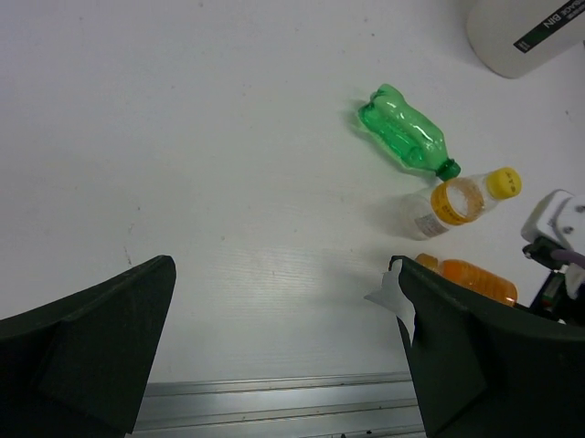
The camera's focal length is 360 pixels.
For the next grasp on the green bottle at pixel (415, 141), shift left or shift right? For the green bottle at pixel (415, 141), it's right.
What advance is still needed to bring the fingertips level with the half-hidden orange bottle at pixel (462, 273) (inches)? Still 5.3 in.
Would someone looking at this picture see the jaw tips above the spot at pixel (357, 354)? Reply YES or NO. YES.
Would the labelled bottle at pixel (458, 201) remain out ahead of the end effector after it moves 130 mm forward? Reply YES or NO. YES
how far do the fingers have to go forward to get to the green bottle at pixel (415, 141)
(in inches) 11.6 in or so.
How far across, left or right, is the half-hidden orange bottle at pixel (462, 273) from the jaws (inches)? From here, 7.9 in right.
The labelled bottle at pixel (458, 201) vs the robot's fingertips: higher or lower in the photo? In the photo, the labelled bottle at pixel (458, 201) appears higher than the robot's fingertips.
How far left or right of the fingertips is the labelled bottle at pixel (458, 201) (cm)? Approximately 18.9 cm right.
